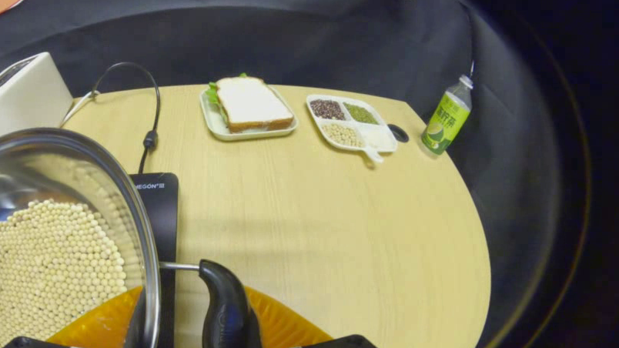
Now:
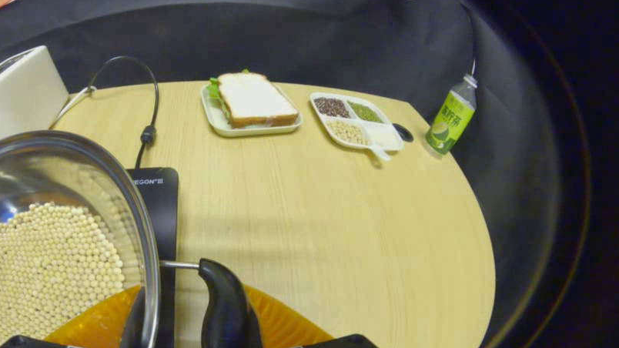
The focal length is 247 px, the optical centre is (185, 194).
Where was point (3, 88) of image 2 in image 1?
[10, 95]
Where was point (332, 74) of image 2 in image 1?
[328, 75]
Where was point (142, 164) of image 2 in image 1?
[144, 169]
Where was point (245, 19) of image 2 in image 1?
[243, 23]
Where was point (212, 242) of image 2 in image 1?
[211, 242]
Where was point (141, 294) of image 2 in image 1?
[142, 294]
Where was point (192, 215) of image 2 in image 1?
[192, 217]
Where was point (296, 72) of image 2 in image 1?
[293, 74]
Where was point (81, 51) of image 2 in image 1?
[84, 56]
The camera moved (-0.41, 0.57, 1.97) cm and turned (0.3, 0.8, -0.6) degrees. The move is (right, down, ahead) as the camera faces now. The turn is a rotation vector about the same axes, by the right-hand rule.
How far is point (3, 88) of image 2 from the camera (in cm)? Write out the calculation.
In image 1: (10, 95)
Lens distortion: too large to triangulate
Depth by eye ≈ 26.0 cm
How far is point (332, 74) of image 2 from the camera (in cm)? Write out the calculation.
In image 1: (328, 75)
Lens distortion: too large to triangulate
Depth by eye ≈ 50.9 cm
